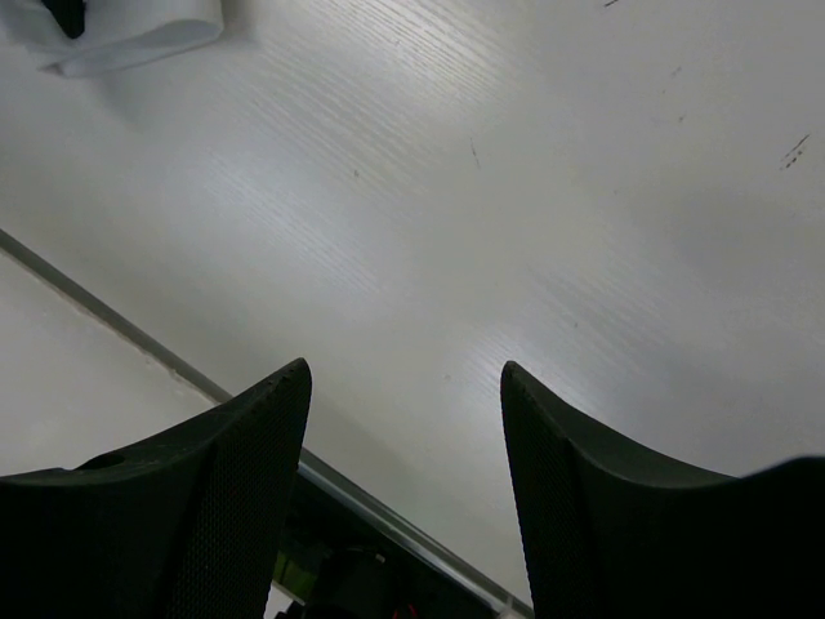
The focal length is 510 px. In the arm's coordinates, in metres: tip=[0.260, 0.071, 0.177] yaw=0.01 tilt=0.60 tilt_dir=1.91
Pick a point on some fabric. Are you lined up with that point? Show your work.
Fabric: at (130, 32)
Where the gripper would land if lowered vertically: (477, 256)
Offset right in the image ≈ -0.217 m
Offset up in the image ≈ 0.131 m
Image right, in the arm's axes = (cos(yaw), sin(yaw)) = (cos(0.01), sin(0.01)) = (1.000, 0.010)
Image up, in the arm's axes = (-sin(yaw), cos(yaw)) = (-0.010, 1.000)
Move = offset right · image right + offset up · image up = -0.217 · (1.000, 0.010) + 0.131 · (-0.010, 1.000) = (-0.218, 0.129) m
New position = tip + move = (0.260, 0.071) + (-0.218, 0.129) = (0.042, 0.200) m
Length of the move = √((-0.218)² + 0.129²) = 0.253 m
Lined up (within 0.02 m)? 0.253 ≥ 0.02, so no
